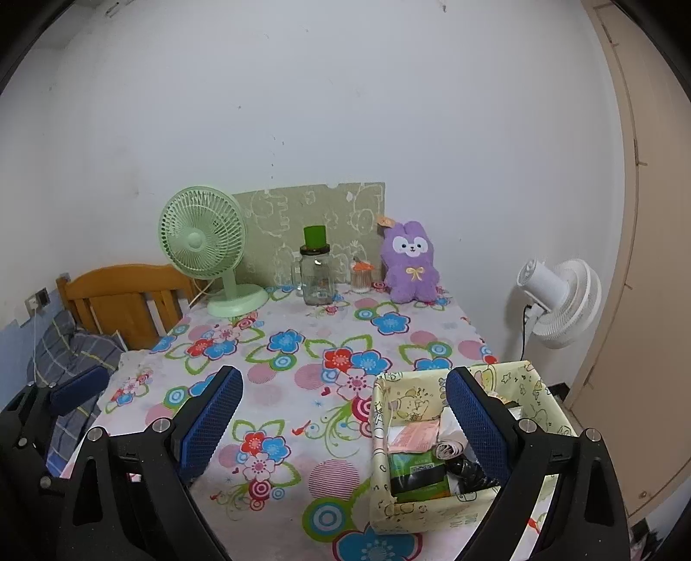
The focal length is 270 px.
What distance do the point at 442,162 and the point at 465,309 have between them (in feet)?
1.535

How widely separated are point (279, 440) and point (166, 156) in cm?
82.4

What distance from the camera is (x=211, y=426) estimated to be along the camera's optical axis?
79 mm

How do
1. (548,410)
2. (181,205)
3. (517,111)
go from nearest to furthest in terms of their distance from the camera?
(548,410), (181,205), (517,111)

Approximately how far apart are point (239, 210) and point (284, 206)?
208 mm

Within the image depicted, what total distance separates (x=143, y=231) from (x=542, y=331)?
4.273ft

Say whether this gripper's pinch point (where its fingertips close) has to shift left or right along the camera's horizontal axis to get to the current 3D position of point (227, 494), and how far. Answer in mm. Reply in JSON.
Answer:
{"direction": "left", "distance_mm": 134}

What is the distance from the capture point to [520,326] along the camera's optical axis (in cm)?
84.1

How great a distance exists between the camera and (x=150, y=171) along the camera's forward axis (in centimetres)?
61.2

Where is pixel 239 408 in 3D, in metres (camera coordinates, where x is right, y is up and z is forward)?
(-0.156, -0.168, 0.351)

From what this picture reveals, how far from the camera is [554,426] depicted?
7.12 inches

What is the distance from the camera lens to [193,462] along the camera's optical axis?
0.063m

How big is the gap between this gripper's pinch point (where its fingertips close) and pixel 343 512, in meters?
0.205

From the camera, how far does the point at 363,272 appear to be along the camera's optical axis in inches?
26.06

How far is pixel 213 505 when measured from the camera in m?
0.203

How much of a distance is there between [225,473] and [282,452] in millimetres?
79

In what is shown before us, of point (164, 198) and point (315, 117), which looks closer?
point (315, 117)

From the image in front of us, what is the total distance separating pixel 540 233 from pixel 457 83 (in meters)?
0.547

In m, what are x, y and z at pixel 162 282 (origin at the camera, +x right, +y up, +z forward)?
(-0.597, 0.047, 0.733)

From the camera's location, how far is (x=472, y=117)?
561mm

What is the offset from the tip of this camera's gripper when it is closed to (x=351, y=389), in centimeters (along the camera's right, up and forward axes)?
(1.2, -10.4, 25.8)

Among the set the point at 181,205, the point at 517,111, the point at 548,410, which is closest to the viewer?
the point at 548,410

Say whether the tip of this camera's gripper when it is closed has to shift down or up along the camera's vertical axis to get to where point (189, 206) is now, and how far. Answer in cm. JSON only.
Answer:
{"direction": "up", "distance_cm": 22.2}

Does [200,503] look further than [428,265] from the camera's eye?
No

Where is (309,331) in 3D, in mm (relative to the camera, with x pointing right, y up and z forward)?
(-70, -72, 542)

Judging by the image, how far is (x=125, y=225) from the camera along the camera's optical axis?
2.220ft
